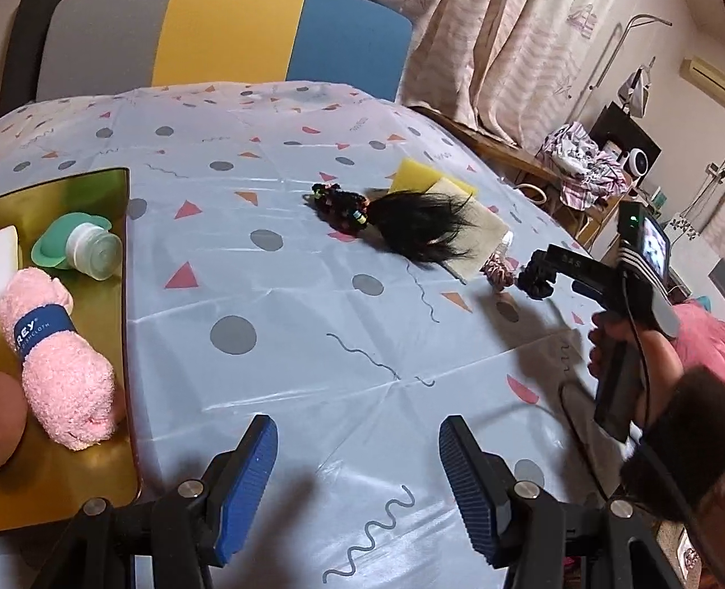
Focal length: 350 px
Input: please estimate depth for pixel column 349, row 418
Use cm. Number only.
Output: 19.9
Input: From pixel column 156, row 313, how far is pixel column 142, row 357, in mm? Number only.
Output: 37
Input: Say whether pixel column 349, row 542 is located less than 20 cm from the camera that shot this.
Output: Yes.
